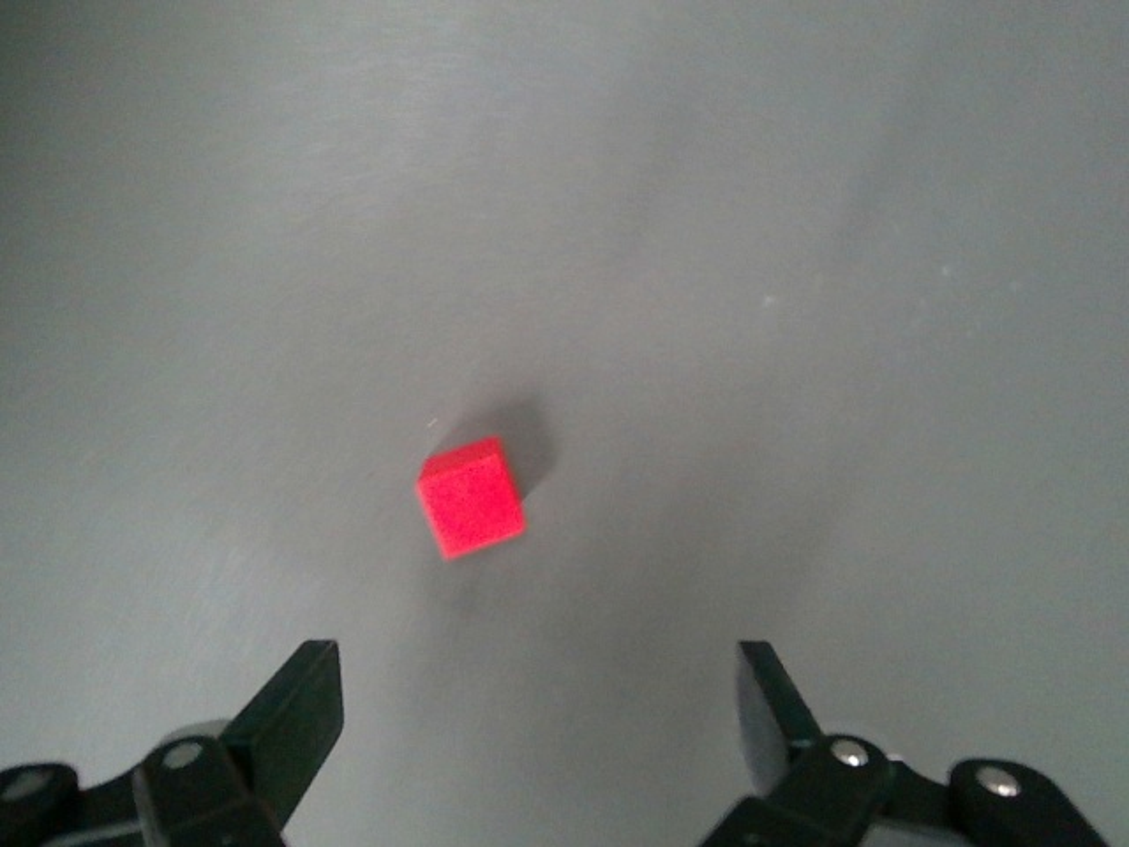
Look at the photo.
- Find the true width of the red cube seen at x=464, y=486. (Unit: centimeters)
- I'd say 3.7 cm.
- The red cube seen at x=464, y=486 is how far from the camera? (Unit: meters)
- About 0.270 m.
